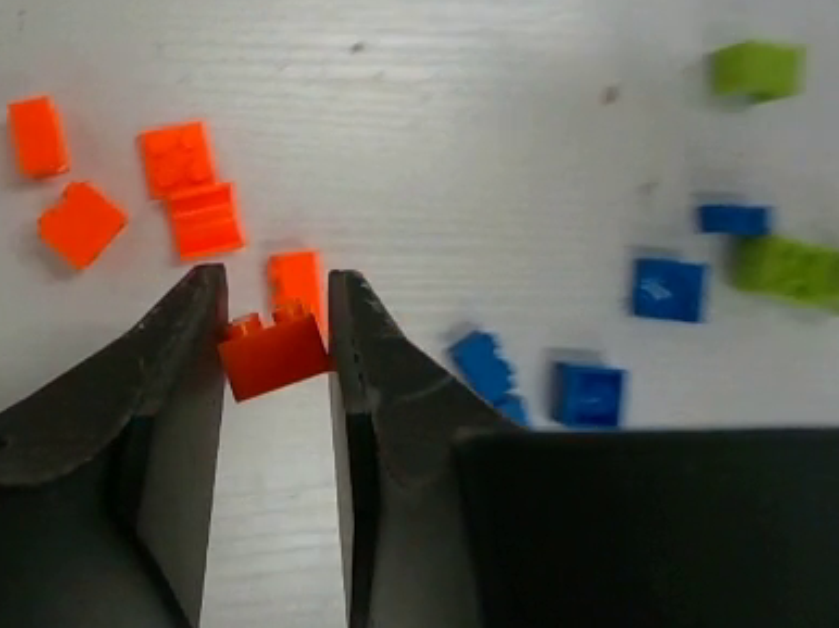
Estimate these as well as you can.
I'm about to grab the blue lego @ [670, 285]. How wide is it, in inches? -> Looks like 0.7 inches.
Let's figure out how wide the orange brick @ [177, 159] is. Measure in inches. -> The orange brick @ [177, 159]: about 0.6 inches.
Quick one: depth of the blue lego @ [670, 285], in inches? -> Approximately 8.8 inches.
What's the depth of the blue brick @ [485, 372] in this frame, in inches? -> About 8.3 inches.
